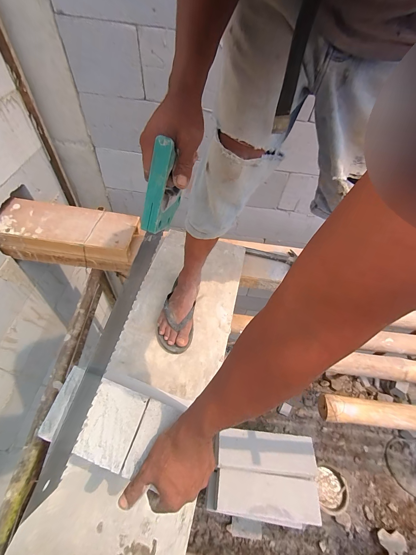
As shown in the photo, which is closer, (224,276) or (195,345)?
(195,345)

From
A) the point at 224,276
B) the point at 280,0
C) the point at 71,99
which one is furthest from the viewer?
the point at 71,99

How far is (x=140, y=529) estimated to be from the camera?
1.589 feet

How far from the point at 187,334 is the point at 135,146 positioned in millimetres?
849

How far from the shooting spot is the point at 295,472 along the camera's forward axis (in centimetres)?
160.8

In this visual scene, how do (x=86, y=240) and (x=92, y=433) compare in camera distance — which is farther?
(x=86, y=240)

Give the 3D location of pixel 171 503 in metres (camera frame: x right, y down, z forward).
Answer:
(-0.044, 0.271, 0.305)

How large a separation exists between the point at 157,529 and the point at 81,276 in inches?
53.96

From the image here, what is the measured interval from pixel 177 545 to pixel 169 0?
1361 millimetres

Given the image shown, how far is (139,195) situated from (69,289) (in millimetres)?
685

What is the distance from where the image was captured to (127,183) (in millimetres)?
1255

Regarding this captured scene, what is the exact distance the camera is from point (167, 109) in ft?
1.027

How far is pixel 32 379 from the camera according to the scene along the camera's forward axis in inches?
47.79

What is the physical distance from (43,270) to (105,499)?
1033 millimetres

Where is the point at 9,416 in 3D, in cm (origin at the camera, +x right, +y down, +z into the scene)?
(-87.2, 61.0, 111.4)

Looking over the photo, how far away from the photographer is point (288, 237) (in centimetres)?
144.8

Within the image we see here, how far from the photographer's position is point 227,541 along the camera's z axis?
1.869 meters

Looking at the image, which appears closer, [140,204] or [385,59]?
[385,59]

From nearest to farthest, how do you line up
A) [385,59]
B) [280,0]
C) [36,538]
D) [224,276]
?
[280,0] < [385,59] < [36,538] < [224,276]

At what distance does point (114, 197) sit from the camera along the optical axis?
1287 mm

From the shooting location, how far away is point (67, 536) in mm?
473

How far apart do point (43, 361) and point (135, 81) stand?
1.315 metres

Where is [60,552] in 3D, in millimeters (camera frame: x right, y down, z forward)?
(-268, 500, 461)
